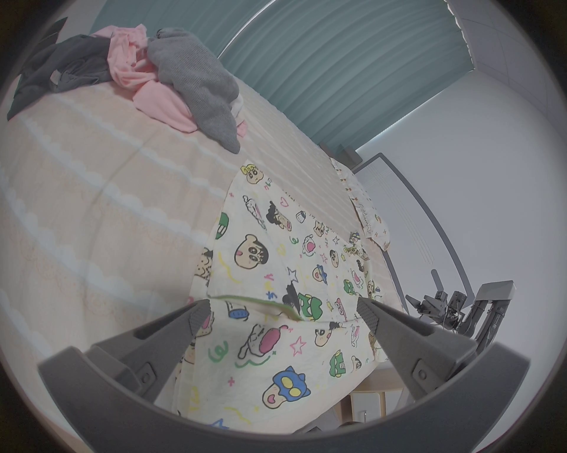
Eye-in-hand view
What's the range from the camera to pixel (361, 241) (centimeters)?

Maybe 64.3 centimeters.

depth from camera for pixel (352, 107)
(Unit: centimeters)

It's about 119.4 centimeters away.

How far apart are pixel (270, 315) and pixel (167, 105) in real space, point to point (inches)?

That's roughly 13.1 inches.

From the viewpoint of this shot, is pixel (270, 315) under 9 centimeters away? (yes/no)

No

